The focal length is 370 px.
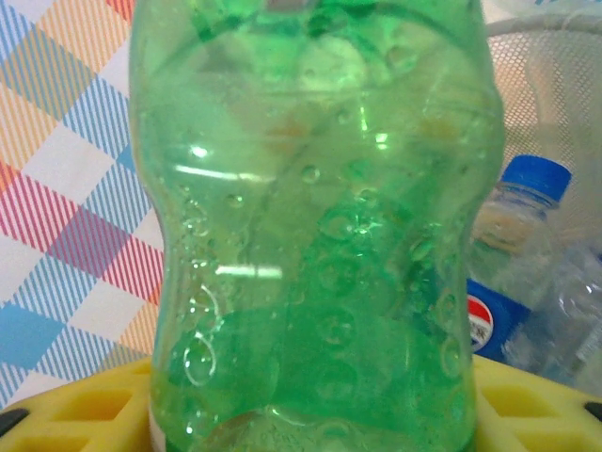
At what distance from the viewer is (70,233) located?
1.839ft

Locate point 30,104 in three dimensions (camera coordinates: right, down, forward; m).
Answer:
(-0.361, -0.167, 0.496)

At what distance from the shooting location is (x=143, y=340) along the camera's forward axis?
66.9cm

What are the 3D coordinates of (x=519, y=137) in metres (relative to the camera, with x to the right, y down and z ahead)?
(0.167, -0.067, 0.274)

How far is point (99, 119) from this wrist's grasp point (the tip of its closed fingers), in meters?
0.575

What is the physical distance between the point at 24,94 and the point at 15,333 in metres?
0.349

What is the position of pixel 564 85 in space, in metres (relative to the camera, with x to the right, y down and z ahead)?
(0.153, -0.081, 0.209)

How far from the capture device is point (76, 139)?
53.6cm

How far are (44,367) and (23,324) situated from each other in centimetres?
8.5

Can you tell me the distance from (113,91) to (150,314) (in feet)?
1.235

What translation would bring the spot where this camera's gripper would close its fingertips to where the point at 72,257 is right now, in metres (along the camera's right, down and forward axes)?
(-0.350, 0.012, 0.478)

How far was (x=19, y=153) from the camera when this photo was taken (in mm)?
503

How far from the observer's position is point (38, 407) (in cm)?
6.3

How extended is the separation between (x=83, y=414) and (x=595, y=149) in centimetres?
28.2

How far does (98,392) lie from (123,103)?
22.82 inches

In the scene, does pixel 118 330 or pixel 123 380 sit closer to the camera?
pixel 123 380

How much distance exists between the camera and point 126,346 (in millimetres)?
653

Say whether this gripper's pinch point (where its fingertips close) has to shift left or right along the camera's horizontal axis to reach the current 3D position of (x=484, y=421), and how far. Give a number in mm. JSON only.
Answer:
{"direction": "right", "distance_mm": 29}

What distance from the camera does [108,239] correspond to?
59.4 centimetres

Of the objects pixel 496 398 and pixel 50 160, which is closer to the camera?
pixel 496 398

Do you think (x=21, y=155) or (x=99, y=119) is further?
(x=99, y=119)

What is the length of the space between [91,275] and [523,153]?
0.608 metres

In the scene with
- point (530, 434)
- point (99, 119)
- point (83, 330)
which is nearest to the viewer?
point (530, 434)

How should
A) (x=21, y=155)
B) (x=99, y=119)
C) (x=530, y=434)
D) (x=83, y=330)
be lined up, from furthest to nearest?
(x=83, y=330) → (x=99, y=119) → (x=21, y=155) → (x=530, y=434)

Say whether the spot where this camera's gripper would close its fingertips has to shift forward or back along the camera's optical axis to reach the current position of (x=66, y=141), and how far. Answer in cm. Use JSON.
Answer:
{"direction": "forward", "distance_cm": 43.7}

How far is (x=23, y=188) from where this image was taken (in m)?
0.514

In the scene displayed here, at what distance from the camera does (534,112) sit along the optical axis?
0.243m
